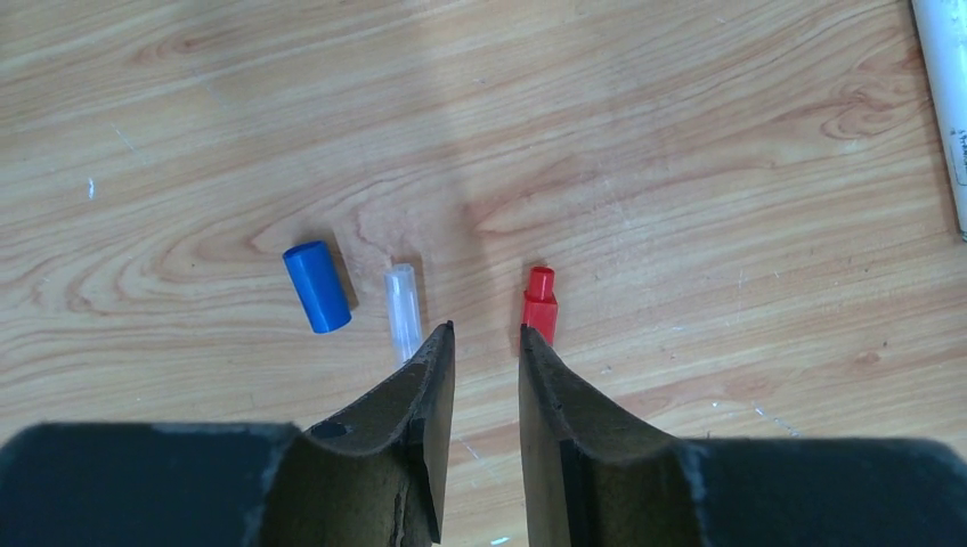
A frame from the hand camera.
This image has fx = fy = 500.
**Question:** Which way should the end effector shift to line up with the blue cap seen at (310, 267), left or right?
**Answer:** left

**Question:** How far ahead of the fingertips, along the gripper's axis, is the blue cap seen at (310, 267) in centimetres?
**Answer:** around 2.9 cm

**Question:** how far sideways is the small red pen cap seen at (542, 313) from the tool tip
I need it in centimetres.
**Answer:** right by 2.0 cm

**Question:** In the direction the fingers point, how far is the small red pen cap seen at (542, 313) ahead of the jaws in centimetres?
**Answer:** around 2.5 cm

